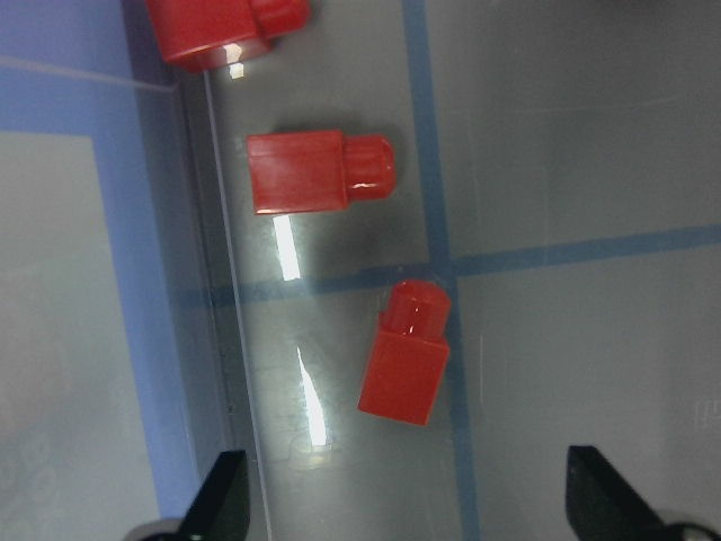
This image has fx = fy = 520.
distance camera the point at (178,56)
20.6 cm

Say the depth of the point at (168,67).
22.8 cm

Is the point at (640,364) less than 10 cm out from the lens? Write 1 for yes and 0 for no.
0

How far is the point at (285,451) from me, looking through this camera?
27.1 cm

